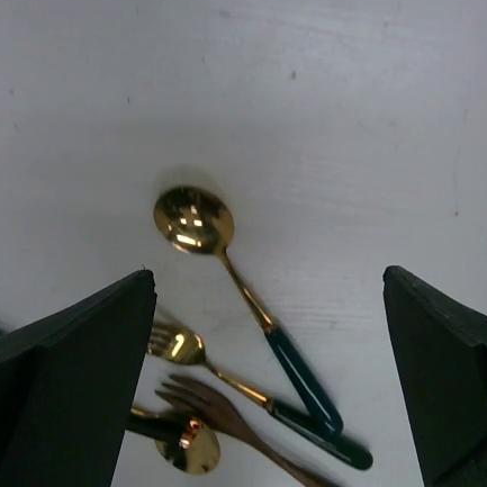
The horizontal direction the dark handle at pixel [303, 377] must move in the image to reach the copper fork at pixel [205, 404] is left.
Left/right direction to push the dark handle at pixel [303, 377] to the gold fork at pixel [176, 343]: left.
